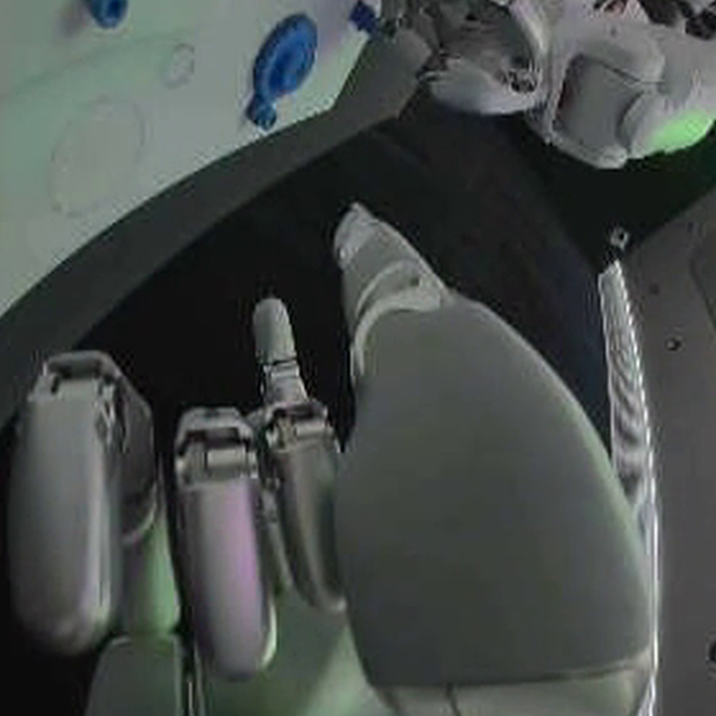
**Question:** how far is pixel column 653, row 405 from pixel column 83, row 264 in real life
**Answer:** 208.7 centimetres

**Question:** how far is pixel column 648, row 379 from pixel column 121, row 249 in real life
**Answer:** 217.5 centimetres

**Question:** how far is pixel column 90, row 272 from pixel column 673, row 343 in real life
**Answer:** 231.1 centimetres

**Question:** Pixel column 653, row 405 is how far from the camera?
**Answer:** 136.3 centimetres

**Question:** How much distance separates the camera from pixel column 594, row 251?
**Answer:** 239.1 centimetres

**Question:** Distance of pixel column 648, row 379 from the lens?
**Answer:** 147.5 centimetres

